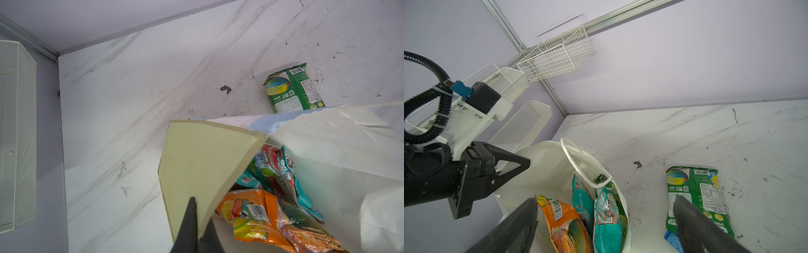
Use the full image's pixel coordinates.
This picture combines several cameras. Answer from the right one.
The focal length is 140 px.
Operator: Which way should I jog the tool to line it up with the green packet located at (x=696, y=190), left or right?
Robot: right
